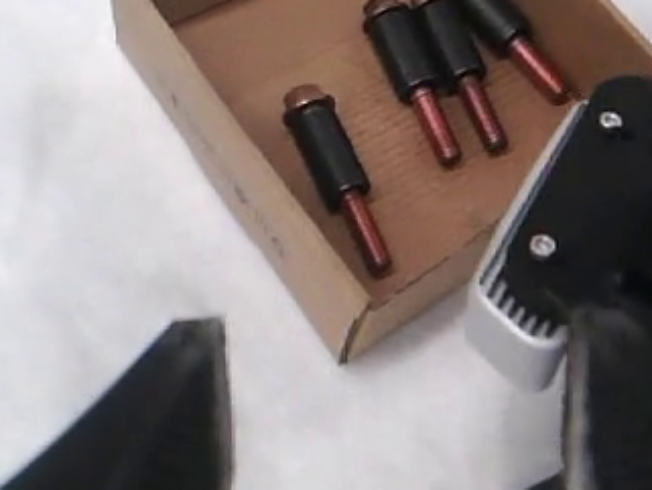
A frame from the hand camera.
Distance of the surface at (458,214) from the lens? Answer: 362 millimeters
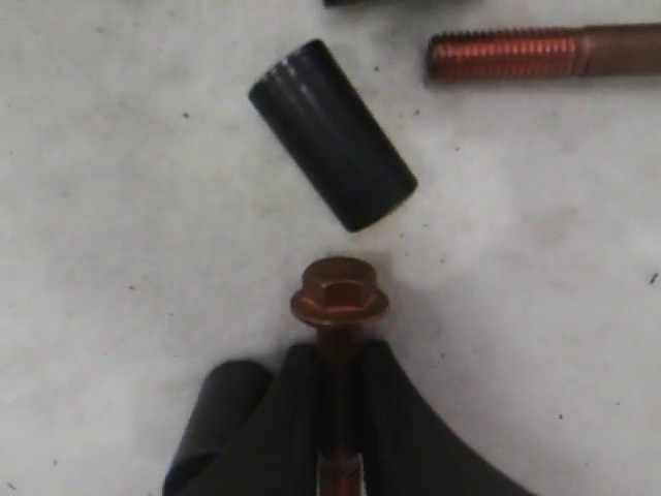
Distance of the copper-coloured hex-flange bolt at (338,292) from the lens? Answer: 97 millimeters
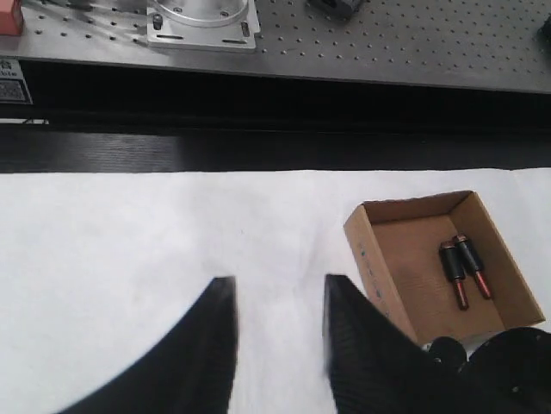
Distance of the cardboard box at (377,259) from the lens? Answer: 415 millimeters
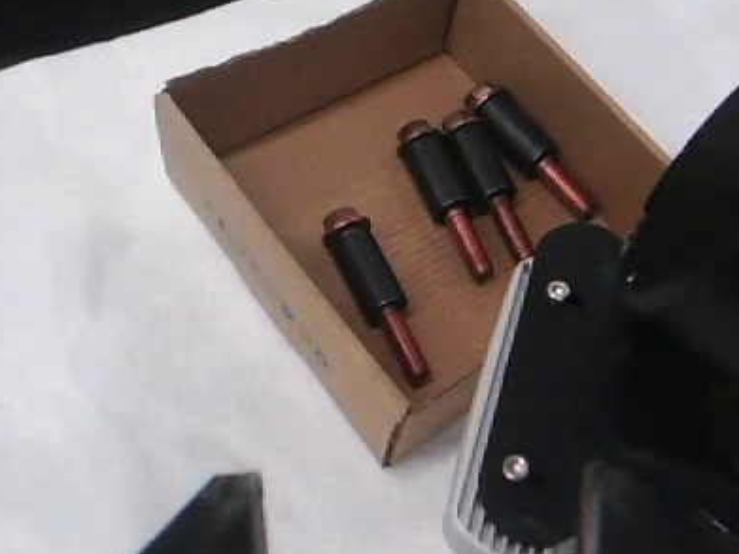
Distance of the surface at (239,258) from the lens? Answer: 347 millimeters
